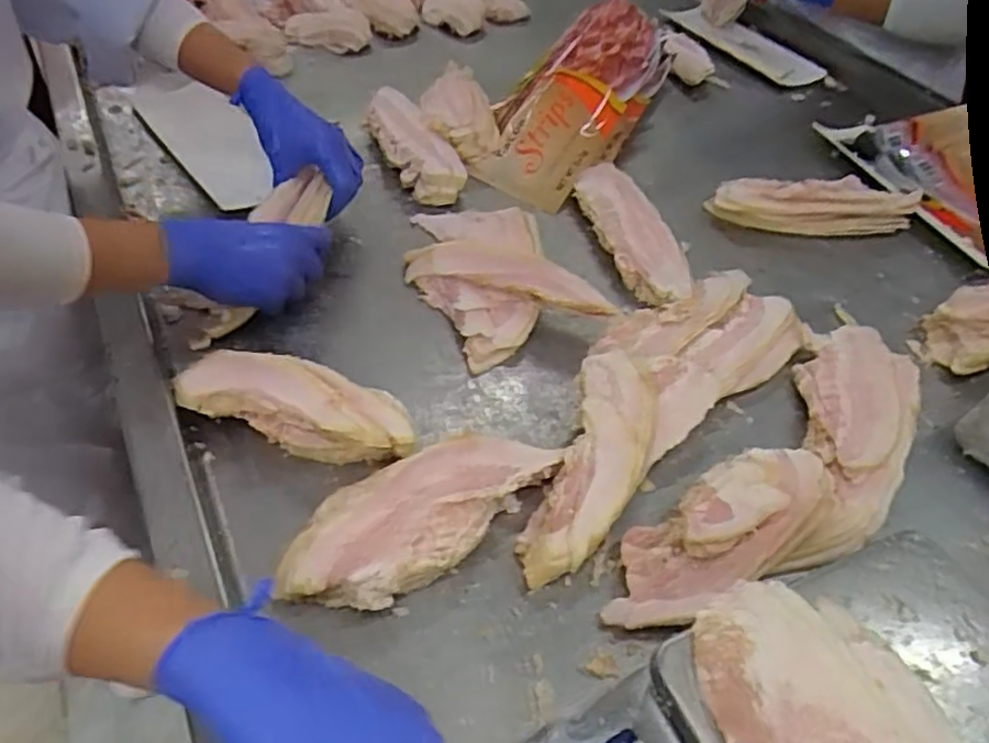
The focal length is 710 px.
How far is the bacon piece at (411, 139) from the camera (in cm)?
81.4
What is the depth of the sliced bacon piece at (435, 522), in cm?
49.1
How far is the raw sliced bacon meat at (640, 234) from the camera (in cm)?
75.1
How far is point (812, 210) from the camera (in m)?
0.79
